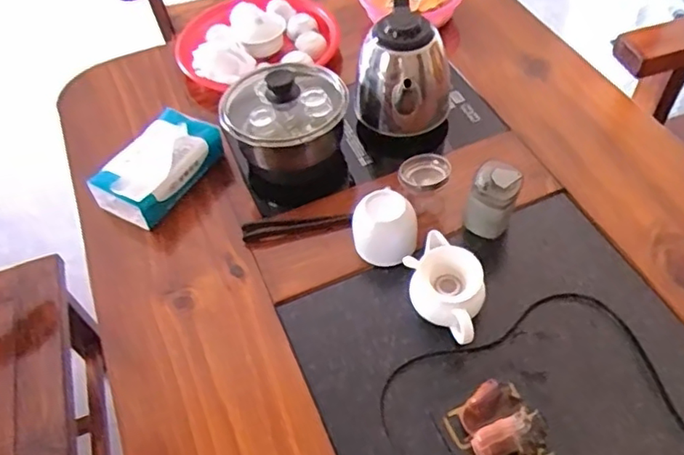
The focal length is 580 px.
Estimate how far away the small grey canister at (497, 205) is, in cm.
68.6
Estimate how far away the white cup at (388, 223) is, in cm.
68.3
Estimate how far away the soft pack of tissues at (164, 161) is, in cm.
76.6
